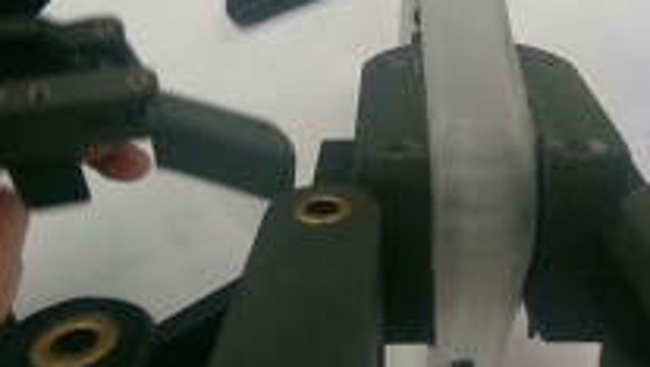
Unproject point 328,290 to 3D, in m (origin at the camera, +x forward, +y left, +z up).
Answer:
(0.063, 0.000, -0.009)

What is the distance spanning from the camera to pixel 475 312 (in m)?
0.09

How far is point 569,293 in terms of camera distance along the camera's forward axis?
0.267 feet

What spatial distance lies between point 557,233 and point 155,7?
384mm

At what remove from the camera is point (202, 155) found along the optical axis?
7.24 inches

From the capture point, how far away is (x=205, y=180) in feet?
0.63

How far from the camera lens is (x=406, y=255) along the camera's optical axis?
0.262ft

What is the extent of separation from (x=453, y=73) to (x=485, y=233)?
0.065ft

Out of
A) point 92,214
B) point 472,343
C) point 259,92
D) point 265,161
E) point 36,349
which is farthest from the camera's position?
point 92,214

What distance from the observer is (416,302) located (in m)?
0.08

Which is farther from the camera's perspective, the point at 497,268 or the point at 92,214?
the point at 92,214

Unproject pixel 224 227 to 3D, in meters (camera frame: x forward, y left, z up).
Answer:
(0.320, 0.044, -0.019)

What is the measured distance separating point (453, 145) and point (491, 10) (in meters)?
0.03

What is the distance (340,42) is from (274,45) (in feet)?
0.14

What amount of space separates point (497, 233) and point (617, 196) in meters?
0.01

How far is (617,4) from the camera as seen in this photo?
0.801ft

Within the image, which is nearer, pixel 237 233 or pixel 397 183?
pixel 397 183

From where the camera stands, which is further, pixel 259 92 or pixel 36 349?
pixel 259 92

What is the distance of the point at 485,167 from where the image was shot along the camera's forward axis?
75 mm

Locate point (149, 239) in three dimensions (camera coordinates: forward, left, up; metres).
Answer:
(0.345, 0.083, -0.026)

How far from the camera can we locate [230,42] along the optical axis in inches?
14.47

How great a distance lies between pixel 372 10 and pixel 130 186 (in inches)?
6.13

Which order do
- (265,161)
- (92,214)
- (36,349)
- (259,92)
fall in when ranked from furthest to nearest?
(92,214)
(259,92)
(265,161)
(36,349)
